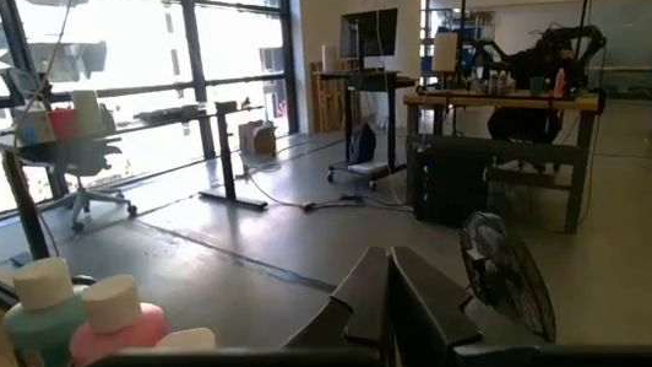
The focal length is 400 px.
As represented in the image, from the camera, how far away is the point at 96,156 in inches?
112.32

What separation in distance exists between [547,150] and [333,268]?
62.87 inches

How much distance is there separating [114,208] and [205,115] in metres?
1.307

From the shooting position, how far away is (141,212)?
3.181 metres

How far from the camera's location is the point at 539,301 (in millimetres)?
1148

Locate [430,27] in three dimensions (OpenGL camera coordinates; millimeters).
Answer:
(1388, 2053, -5163)

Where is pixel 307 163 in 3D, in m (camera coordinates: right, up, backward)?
(-0.193, 0.208, -4.282)

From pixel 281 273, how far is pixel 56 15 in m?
2.716

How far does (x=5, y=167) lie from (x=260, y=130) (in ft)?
8.850

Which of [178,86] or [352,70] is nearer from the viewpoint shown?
[352,70]

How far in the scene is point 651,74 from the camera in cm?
500.4

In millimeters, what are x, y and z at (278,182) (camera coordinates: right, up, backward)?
(-429, 10, -3725)

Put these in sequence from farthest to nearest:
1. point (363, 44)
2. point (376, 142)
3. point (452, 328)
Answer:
point (376, 142) → point (363, 44) → point (452, 328)

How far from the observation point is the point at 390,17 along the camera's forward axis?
3112mm

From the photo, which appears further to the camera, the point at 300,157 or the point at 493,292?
the point at 300,157

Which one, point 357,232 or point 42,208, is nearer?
point 357,232

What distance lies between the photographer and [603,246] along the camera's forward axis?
91.57 inches

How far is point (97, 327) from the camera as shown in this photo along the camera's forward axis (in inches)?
8.72

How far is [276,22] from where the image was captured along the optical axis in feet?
17.042

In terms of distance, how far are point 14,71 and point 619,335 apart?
3.689 metres

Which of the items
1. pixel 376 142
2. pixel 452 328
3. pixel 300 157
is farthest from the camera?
pixel 300 157

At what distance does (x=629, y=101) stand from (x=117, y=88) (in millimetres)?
6321

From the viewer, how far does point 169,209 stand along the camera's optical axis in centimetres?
323.3
